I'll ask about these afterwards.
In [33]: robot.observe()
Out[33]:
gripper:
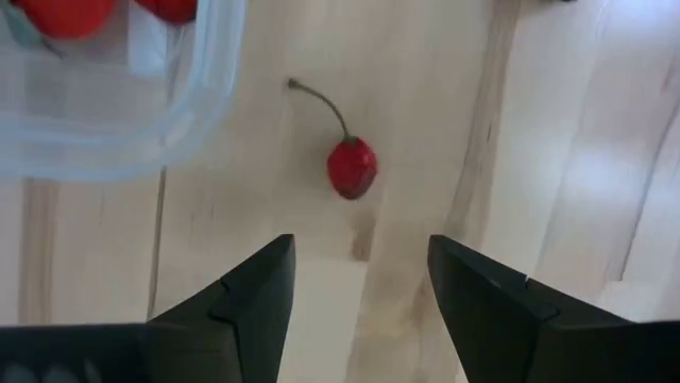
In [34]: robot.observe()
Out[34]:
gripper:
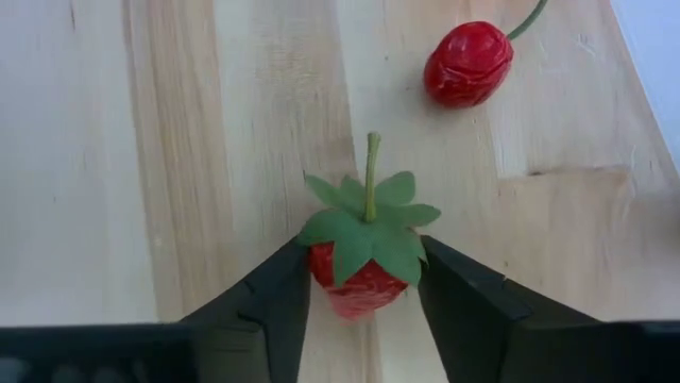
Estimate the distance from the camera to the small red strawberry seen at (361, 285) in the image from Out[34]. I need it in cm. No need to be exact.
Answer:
9 centimeters
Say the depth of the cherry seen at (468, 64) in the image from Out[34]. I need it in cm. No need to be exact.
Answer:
10 centimeters
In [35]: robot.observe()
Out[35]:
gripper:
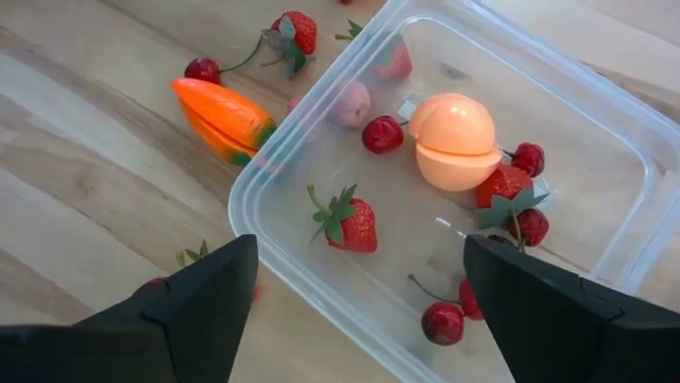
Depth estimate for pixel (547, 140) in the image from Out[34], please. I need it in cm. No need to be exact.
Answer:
12 centimeters
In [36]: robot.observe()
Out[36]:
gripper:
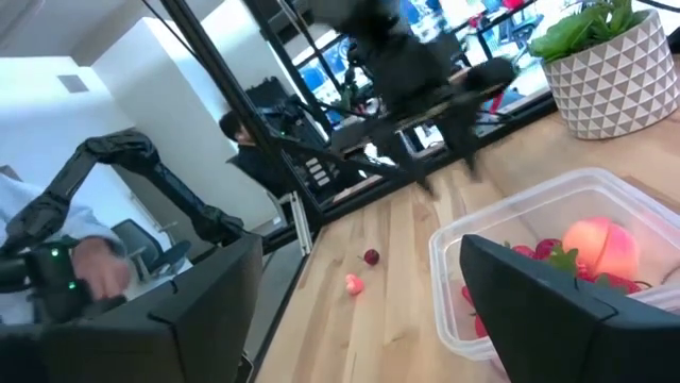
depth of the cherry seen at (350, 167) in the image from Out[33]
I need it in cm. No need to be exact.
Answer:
13 centimeters
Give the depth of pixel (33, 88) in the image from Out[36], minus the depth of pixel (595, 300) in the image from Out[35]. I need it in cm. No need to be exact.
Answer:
331 centimeters
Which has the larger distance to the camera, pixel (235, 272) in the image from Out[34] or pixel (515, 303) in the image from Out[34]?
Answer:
pixel (235, 272) in the image from Out[34]
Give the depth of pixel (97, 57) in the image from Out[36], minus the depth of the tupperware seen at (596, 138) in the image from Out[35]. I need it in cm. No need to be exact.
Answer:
353 centimeters
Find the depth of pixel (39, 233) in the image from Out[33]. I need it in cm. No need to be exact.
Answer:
12 centimeters
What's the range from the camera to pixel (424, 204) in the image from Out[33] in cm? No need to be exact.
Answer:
15 centimeters
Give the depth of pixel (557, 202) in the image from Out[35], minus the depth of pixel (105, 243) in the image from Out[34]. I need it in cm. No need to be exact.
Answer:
11 centimeters
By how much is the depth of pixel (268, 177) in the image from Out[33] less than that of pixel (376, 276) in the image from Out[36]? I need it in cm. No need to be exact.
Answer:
37 centimeters
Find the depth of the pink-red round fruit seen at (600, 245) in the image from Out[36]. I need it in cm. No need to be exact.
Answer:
26 centimeters
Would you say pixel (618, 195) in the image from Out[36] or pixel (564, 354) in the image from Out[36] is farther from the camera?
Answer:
pixel (618, 195) in the image from Out[36]
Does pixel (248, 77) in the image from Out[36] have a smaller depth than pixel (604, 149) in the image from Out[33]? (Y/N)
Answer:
N
